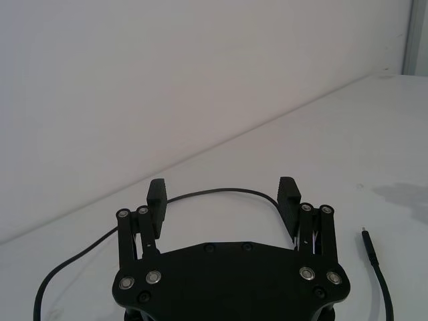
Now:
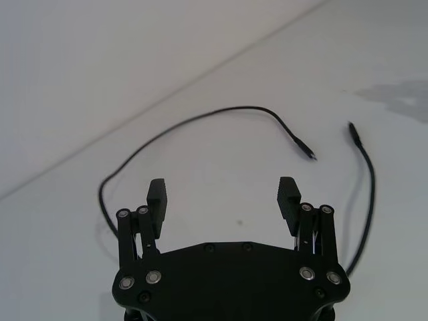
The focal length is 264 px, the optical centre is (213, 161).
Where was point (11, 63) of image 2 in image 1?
[12, 123]
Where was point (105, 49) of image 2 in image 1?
[111, 115]
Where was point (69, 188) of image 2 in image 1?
[43, 256]
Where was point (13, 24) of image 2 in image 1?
[23, 89]
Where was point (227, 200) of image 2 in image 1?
hidden
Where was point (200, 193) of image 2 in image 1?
hidden
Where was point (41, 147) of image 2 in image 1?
[28, 207]
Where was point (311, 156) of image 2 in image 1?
hidden
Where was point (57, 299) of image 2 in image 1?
out of view
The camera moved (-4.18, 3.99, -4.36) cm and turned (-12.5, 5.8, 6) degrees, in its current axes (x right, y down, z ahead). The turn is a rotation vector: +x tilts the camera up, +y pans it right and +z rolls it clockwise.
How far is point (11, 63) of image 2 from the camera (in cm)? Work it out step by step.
Same point in image 1: (12, 123)
Lens distortion: small
Corrected for the turn = (12, 123) rotated by (12.5, -5.8, -6) degrees = (-53, 81)
Shift in x = -53 - 11 = -64 px
Pixels from centre = -53 - 213 = -266 px
Depth = (focal length × move right - pixels from centre × move ahead) / shift = (264 × (-4.18) - (-266) × (-4.36)) / (-64) = (-1103.52 - 1159.76) / (-64) = -2263.28 / (-64) = 35.4 cm
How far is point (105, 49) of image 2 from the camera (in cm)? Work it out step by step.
Same point in image 1: (111, 115)
Lens distortion: small
Corrected for the turn = (111, 115) rotated by (12.5, -5.8, -6) degrees = (63, 62)
Shift in x = 63 - 105 = -42 px
Pixels from centre = 63 - 213 = -150 px
Depth = (focal length × move right - pixels from centre × move ahead) / shift = (264 × (-4.18) - (-150) × (-4.36)) / (-42) = (-1103.52 - 654) / (-42) = -1757.52 / (-42) = 41.8 cm
